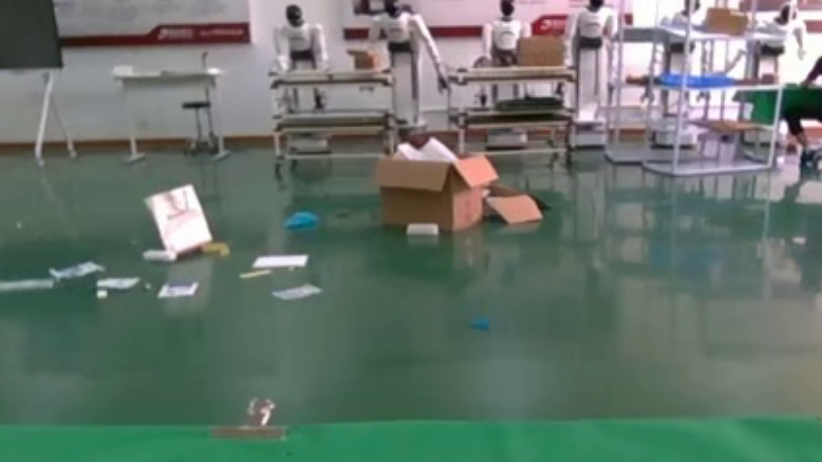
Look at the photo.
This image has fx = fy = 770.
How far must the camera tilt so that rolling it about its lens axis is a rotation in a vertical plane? Approximately 14 degrees.
